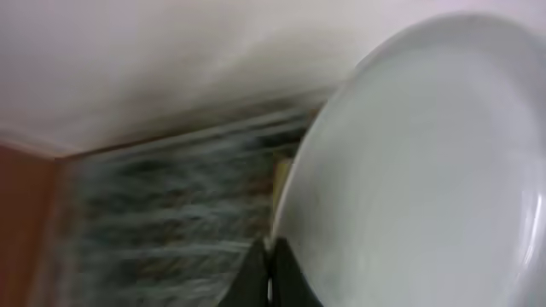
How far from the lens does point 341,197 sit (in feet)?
0.412

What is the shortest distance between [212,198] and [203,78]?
0.642 ft

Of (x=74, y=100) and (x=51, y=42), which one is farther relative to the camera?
(x=74, y=100)

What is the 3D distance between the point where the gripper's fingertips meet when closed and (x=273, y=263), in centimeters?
1.9

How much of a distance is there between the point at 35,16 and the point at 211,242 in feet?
1.240

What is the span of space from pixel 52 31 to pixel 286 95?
0.328 metres

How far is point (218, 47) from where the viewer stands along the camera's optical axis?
1.236 ft

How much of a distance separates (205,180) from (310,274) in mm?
386

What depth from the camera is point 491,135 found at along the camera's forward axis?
149mm

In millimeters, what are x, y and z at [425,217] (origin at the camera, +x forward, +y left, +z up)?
(140, -77, -32)

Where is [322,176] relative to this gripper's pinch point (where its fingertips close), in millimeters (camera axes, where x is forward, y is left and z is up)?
(25, -22, 24)

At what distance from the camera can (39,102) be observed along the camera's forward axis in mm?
510

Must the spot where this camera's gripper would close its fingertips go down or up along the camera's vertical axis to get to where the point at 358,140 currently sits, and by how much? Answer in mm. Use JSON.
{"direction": "up", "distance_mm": 40}

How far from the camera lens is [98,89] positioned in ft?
1.543

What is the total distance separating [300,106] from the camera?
0.442 meters

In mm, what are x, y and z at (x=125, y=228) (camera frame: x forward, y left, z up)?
(500, 269, -134)

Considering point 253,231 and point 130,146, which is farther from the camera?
point 130,146

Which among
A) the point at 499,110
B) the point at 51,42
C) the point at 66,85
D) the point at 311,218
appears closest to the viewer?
the point at 311,218

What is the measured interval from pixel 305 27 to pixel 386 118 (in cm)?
25.7

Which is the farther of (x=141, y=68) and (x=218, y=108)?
(x=218, y=108)

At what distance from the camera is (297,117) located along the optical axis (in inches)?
17.37

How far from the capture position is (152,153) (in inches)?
20.31

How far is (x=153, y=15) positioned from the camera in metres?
0.330

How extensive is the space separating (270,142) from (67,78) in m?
0.346

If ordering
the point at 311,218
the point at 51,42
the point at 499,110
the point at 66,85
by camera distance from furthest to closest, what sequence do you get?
the point at 66,85 > the point at 51,42 > the point at 499,110 > the point at 311,218

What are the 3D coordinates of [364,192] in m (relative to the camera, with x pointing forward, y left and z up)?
(0.130, -0.042, -0.018)

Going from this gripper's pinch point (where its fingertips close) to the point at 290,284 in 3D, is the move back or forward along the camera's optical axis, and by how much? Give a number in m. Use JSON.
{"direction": "back", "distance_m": 0.033}
